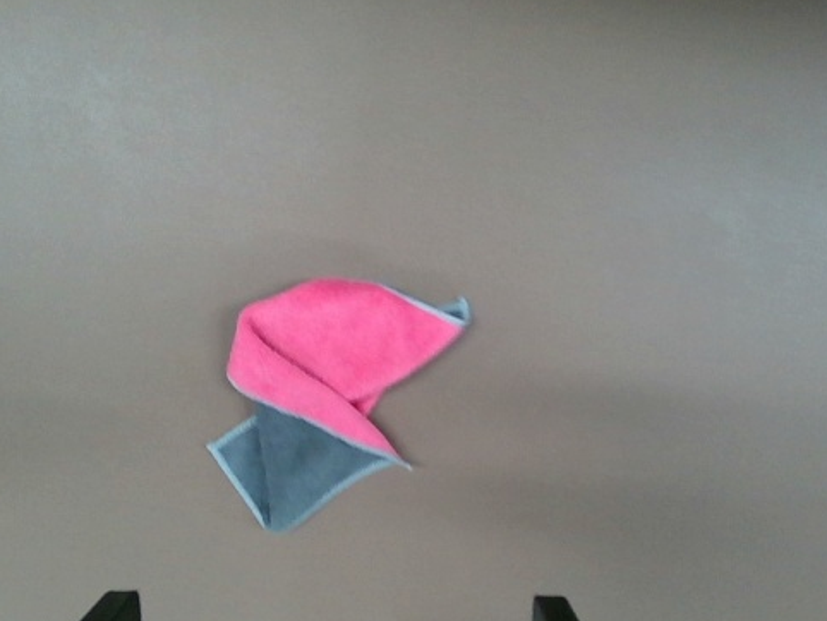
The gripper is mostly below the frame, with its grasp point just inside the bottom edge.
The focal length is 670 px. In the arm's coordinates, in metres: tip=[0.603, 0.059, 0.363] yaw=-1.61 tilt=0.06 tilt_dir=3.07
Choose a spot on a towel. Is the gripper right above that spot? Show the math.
Towel: pixel (328, 391)
Where the gripper would land: (369, 365)
Error right in the picture ≈ -0.031 m
Error up in the picture ≈ -0.020 m
Picture right, in the arm's axes = (cos(yaw), sin(yaw)) = (cos(-1.61), sin(-1.61)) = (-0.039, -0.999)
Picture up, in the arm's axes = (-sin(yaw), cos(yaw)) = (0.999, -0.039)
Move = error right × picture right + error up × picture up = -0.031 × (-0.039, -0.999) + (-0.020) × (0.999, -0.039) = (-0.019, 0.032) m
Goal = tip + move = (0.603, 0.059) + (-0.019, 0.032) = (0.584, 0.091) m
Distance to move = √((-0.019)² + 0.032²) = 0.037 m
Lined up (within 0.02 m)? 0.037 ≥ 0.02, so no
